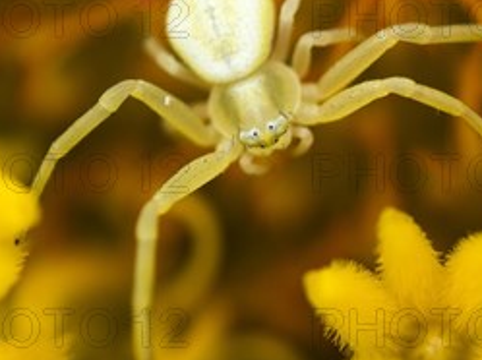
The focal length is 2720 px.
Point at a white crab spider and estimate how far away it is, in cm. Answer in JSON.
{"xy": [248, 99], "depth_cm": 7.6}
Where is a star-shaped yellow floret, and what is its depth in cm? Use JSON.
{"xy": [436, 343], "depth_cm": 6.8}
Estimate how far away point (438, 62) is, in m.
0.077
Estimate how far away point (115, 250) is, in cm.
8.1
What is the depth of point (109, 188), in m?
0.080
